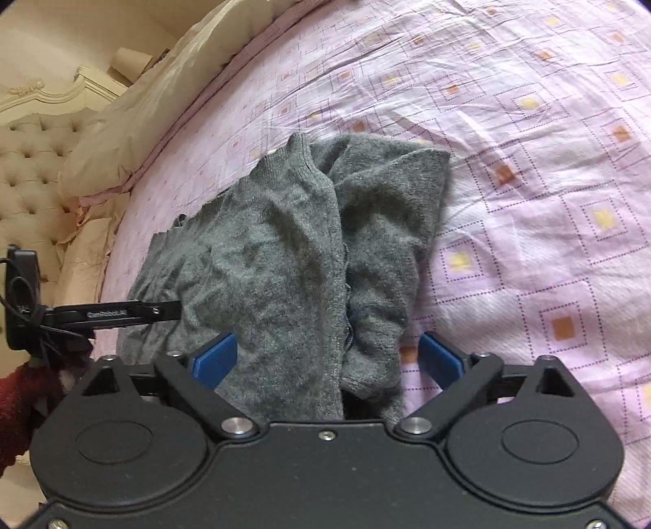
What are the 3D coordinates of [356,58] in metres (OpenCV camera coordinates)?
(0.027, -0.208, 0.251)

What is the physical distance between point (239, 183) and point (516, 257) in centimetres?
23.9

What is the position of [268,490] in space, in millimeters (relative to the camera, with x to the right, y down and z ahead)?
(-10, 37, 40)

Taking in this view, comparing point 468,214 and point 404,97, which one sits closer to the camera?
point 468,214

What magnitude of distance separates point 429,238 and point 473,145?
66 mm

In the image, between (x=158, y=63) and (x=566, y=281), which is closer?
(x=566, y=281)

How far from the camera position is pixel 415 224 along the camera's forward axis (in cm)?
14.6

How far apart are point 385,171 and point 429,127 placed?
0.053 meters

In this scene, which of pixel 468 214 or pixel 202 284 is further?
pixel 202 284

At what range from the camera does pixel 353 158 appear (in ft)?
0.619

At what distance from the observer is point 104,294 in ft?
1.934

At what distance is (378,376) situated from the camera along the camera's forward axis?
12.5 centimetres

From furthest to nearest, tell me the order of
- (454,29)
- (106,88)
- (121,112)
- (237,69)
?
(106,88) > (121,112) > (237,69) > (454,29)

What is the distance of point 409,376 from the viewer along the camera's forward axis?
5.38 inches

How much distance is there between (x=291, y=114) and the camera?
0.925 ft

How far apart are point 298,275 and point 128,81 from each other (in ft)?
6.265

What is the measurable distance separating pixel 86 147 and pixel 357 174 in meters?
1.024

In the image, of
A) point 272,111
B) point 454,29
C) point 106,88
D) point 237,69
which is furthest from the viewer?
point 106,88

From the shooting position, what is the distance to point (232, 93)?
0.449 meters

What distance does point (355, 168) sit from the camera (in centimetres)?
18.6

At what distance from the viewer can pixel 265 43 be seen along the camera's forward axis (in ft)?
1.472

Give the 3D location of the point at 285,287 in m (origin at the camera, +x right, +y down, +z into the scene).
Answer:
(-0.027, 0.013, 0.184)

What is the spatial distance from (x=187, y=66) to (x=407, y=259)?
627mm
